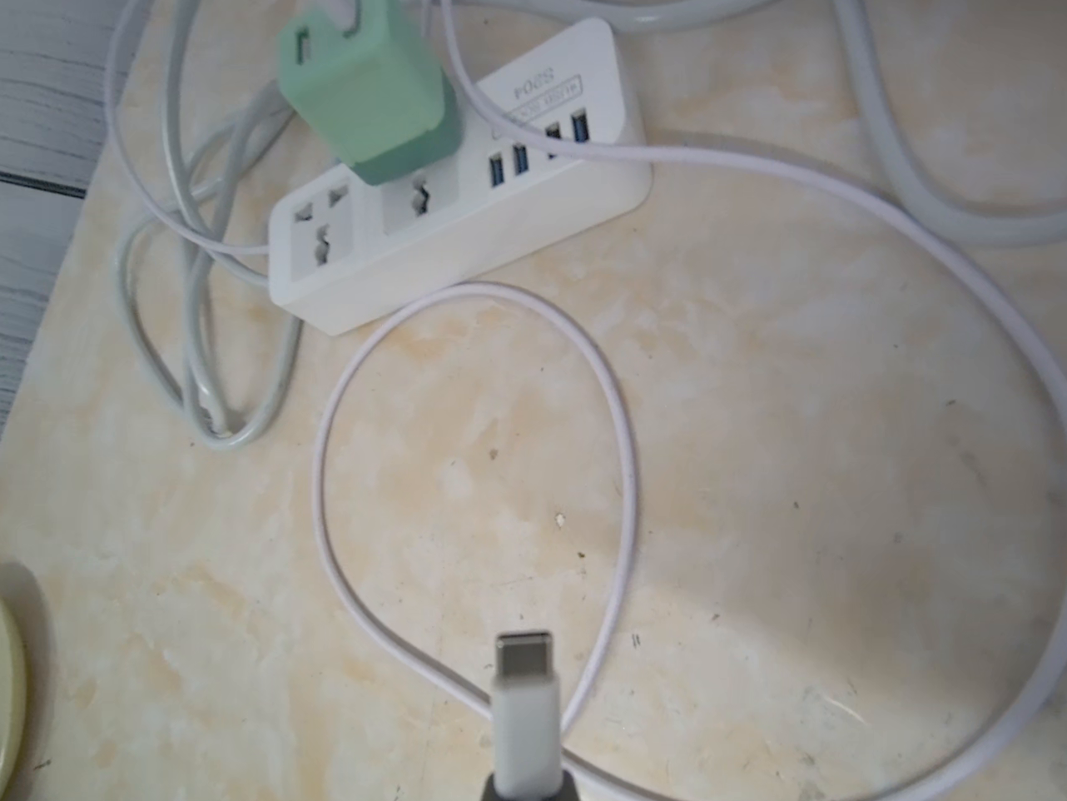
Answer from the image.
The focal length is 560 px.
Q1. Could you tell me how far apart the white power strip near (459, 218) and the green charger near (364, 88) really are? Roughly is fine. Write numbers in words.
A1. Forty-four millimetres.

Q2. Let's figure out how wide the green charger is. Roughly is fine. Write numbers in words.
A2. Forty-four millimetres.

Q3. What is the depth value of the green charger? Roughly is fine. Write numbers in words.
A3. One hundred sixty-nine millimetres.

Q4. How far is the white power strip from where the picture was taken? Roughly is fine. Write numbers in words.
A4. One hundred ninety-three millimetres.

